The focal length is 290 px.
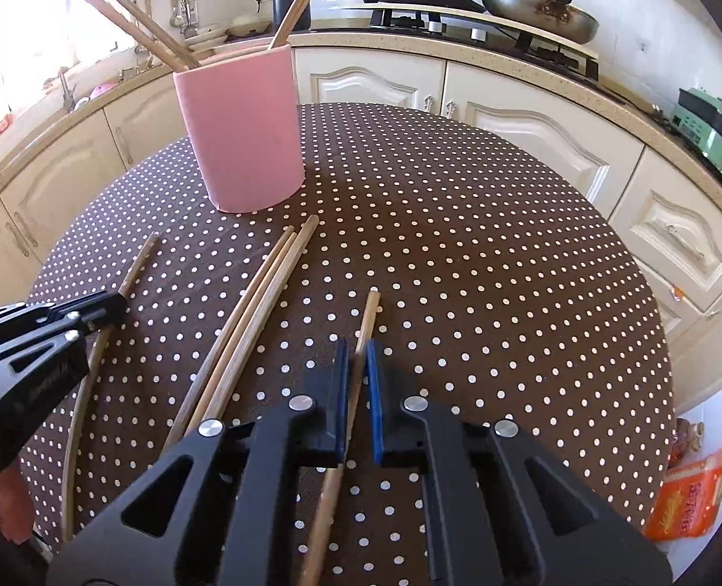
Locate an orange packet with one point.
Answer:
[688, 498]

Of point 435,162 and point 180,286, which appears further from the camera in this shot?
point 435,162

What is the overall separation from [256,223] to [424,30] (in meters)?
0.693

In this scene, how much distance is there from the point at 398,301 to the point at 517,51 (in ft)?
2.538

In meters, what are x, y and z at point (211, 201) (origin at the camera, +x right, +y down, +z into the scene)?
(-0.117, -0.070, 0.199)

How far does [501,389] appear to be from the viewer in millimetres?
121

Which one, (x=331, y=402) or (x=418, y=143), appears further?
(x=418, y=143)

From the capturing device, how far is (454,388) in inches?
4.85

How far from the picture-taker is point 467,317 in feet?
0.475

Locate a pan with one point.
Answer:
(536, 6)

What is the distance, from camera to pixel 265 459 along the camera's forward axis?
57 millimetres

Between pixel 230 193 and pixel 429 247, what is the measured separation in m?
0.140

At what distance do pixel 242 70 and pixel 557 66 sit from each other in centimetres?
71.8

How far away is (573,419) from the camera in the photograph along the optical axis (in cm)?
10.8

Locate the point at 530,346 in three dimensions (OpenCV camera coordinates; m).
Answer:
(0.088, 0.029, 0.133)

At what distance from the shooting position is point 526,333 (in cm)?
13.8

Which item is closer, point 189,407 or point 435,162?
point 189,407

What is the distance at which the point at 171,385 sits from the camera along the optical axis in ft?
0.390

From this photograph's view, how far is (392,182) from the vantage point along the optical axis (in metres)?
0.215
